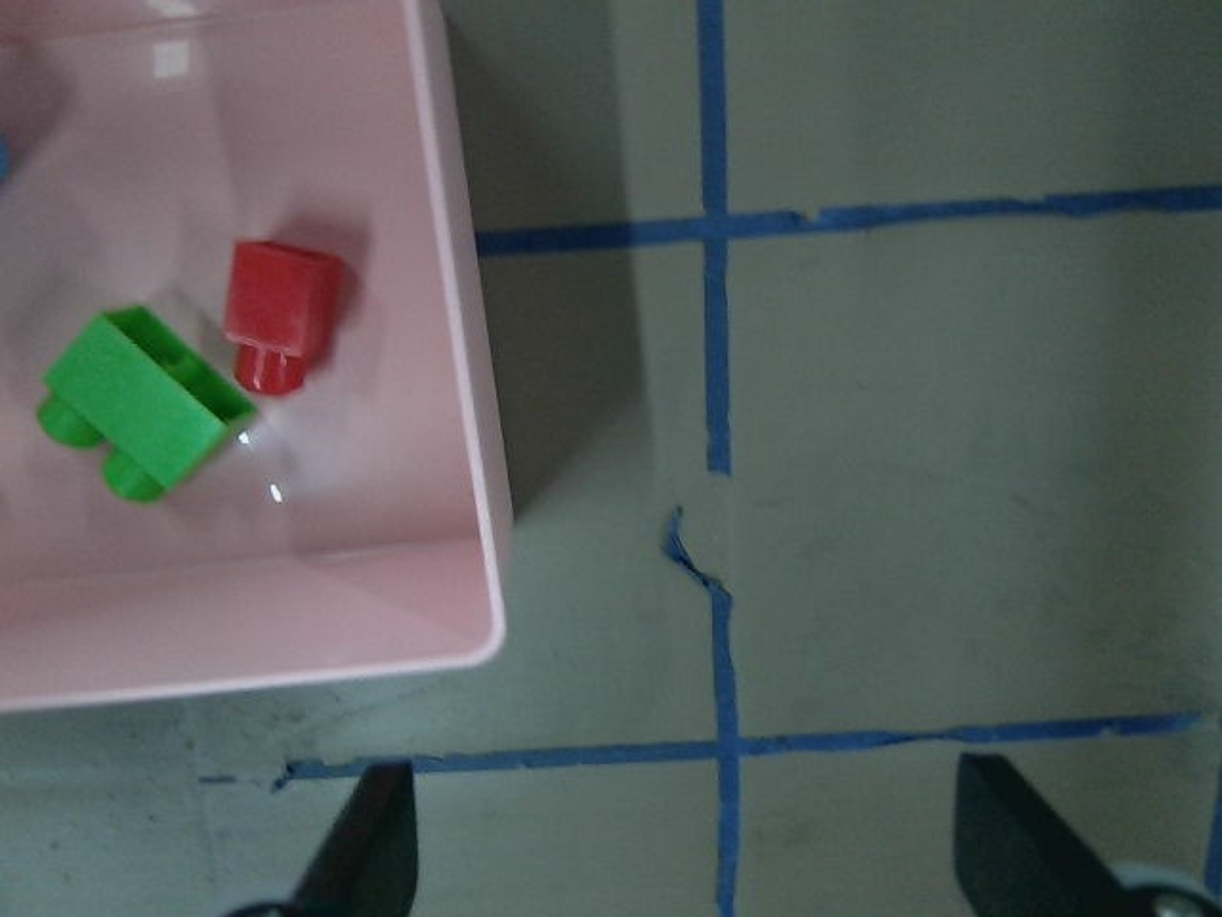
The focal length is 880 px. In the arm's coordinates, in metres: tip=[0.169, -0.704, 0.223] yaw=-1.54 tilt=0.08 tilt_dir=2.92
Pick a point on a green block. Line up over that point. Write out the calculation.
Green block: pixel (128, 386)
Spot straight below the gripper: (655, 503)
Error right in the picture: about -0.199 m
Error up in the picture: about 0.057 m
Picture right, in the arm's axes = (cos(yaw), sin(yaw)) = (cos(-1.54), sin(-1.54)) = (0.031, -1.000)
Picture up, in the arm's axes = (-sin(yaw), cos(yaw)) = (1.000, 0.031)
Move = error right * picture right + error up * picture up = -0.199 * (0.031, -1.000) + 0.057 * (1.000, 0.031) = (0.051, 0.201) m
Target = tip + move = (0.169, -0.704) + (0.051, 0.201) = (0.220, -0.503) m
Distance to move = sqrt(0.051^2 + 0.201^2) = 0.207 m
Lined up to begin with (within 0.02 m)? 0.207 >= 0.02, so no
